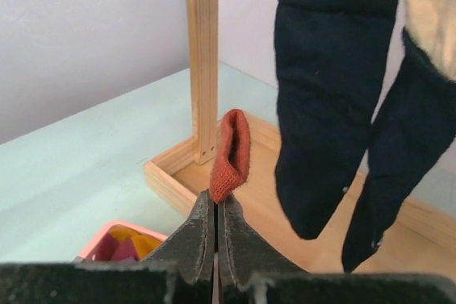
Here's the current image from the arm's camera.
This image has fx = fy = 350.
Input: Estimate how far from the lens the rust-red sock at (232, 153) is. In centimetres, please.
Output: 14.7 cm
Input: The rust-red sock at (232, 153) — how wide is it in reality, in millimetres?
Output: 13 mm
